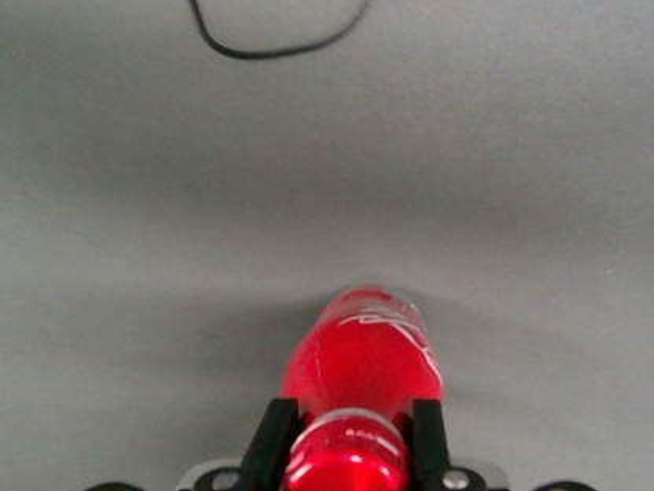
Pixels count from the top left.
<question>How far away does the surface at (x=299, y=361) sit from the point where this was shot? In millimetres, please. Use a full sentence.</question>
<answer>Seen from the camera, the surface at (x=299, y=361) lies at a depth of 174 mm.</answer>
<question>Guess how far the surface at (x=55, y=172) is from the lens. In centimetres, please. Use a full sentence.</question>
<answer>The surface at (x=55, y=172) appears at a camera distance of 31.7 cm.</answer>
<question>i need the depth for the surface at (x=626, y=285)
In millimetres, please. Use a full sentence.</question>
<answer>In this image, the depth of the surface at (x=626, y=285) is roughly 302 mm.</answer>
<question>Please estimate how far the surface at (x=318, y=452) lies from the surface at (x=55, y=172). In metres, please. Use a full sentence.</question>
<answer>Measured in 3D, the distance from the surface at (x=318, y=452) to the surface at (x=55, y=172) is 0.254 m.</answer>
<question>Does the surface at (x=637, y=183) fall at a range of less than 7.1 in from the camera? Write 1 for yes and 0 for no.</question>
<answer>0</answer>
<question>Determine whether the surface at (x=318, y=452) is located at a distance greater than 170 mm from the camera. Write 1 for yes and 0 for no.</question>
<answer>0</answer>
